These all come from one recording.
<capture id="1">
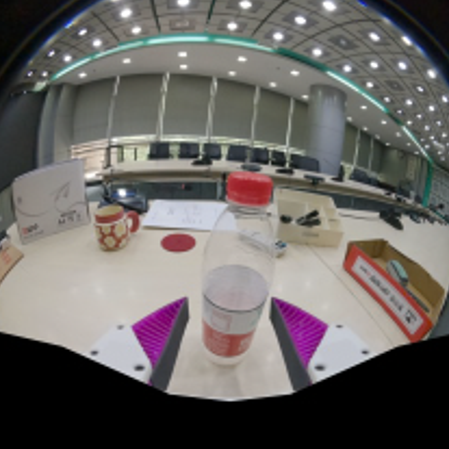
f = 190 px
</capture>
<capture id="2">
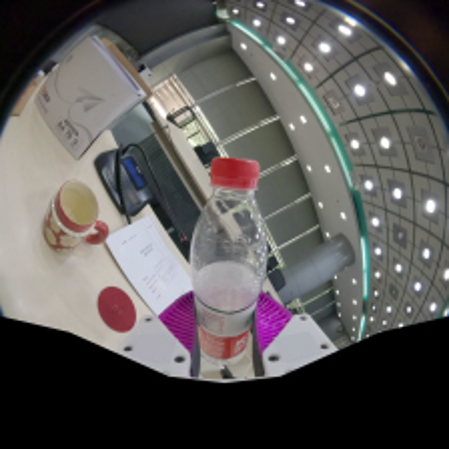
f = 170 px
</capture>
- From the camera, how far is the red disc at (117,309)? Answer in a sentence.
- The camera sees the red disc at (117,309) at a depth of 243 millimeters.
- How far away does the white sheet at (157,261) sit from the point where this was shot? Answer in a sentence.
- Relative to the camera, the white sheet at (157,261) sits at a depth of 425 millimeters.
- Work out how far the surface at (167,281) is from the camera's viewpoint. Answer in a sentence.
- The scene depth at the surface at (167,281) is 423 millimeters.
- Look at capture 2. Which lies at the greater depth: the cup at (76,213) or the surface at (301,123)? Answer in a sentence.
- Given the cup at (76,213) and the surface at (301,123), the farther one from the lens is the surface at (301,123).
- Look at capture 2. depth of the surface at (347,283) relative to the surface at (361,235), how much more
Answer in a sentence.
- Subtracting the depth of the surface at (361,235) from that of the surface at (347,283) gives 1655 millimeters.
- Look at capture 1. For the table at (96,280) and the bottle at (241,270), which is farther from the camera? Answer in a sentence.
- Between the table at (96,280) and the bottle at (241,270), the greater distance from the camera belongs to the table.
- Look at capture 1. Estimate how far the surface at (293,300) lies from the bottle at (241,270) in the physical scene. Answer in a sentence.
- A straight line from the bottle at (241,270) to the surface at (293,300) would be 241 millimeters long.
